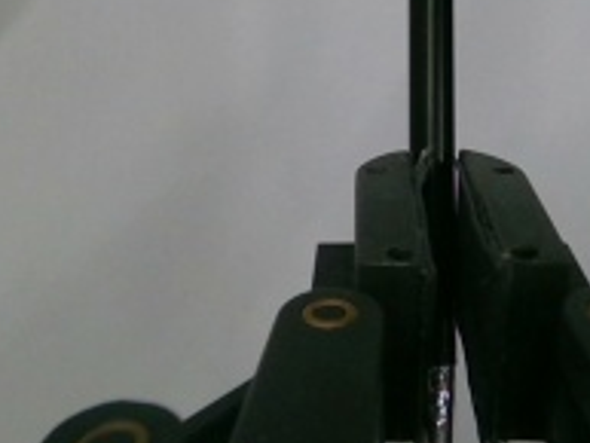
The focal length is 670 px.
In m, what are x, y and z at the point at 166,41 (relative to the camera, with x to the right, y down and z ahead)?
(-0.035, -0.049, 0.182)

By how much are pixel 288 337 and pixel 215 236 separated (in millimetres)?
105

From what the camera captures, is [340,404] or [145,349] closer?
[340,404]

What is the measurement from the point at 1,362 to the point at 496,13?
0.16m

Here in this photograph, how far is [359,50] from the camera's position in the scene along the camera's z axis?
17.7cm

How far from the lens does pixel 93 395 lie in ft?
0.55

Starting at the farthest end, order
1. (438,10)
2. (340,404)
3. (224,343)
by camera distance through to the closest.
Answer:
(224,343) > (438,10) > (340,404)

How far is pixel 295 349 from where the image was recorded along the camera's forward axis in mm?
67

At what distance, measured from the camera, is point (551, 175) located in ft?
0.55

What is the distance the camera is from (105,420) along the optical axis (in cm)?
6.2

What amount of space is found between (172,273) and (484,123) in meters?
0.09

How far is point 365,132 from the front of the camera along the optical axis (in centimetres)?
17.3

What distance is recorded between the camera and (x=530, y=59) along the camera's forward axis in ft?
0.57

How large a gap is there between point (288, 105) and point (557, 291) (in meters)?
0.12

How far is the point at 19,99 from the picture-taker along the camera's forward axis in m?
0.18

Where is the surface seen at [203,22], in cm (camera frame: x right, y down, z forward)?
(-2.5, -5.5, 18.2)

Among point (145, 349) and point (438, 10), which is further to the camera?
point (145, 349)

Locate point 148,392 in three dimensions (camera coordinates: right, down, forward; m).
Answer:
(-0.034, 0.041, 0.167)

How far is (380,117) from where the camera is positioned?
0.17 metres

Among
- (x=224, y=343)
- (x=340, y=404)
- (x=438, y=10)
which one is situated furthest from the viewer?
(x=224, y=343)

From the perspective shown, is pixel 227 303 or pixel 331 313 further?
pixel 227 303

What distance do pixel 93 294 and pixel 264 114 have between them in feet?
0.20
